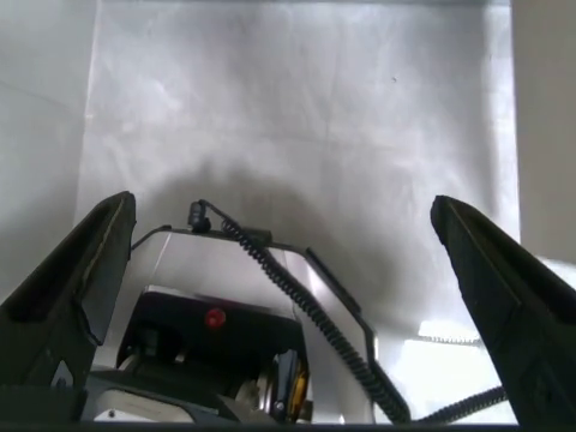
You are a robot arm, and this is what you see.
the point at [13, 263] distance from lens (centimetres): 76.0
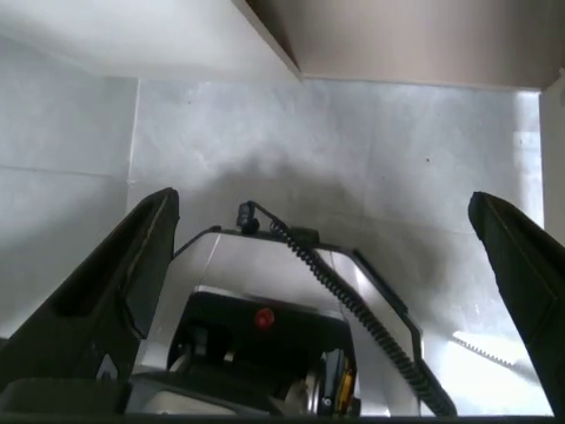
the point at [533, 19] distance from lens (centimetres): 55.3
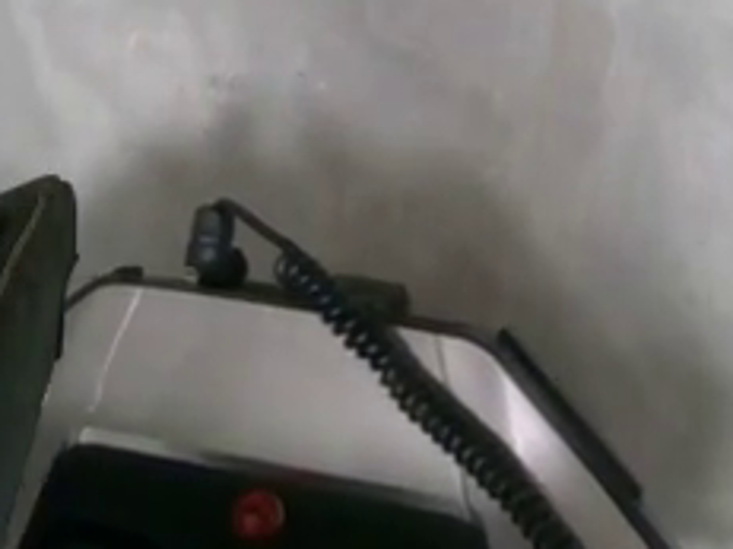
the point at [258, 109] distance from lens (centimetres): 84.7
